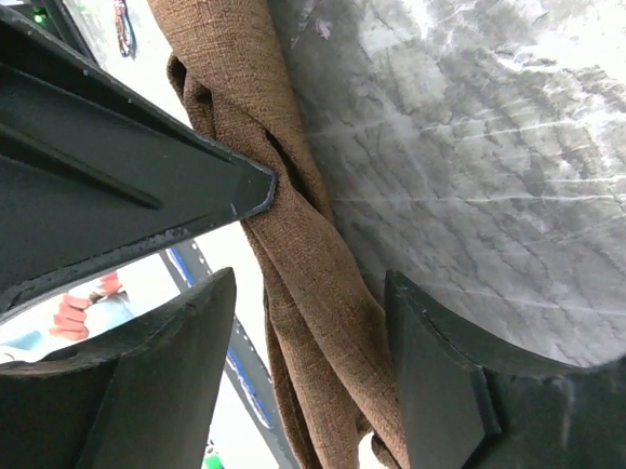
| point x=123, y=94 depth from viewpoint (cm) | 11 |
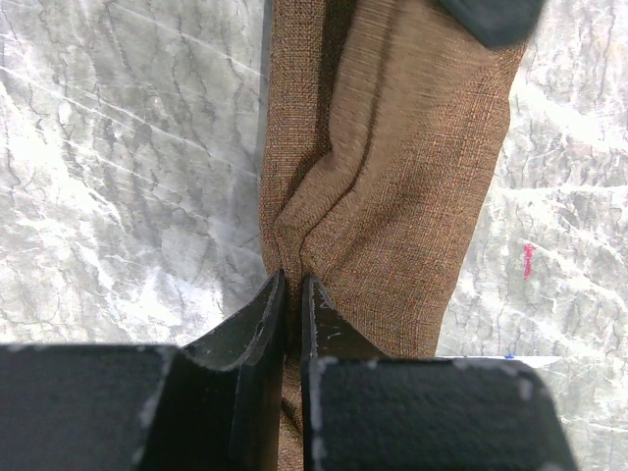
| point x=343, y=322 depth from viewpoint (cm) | 10 |
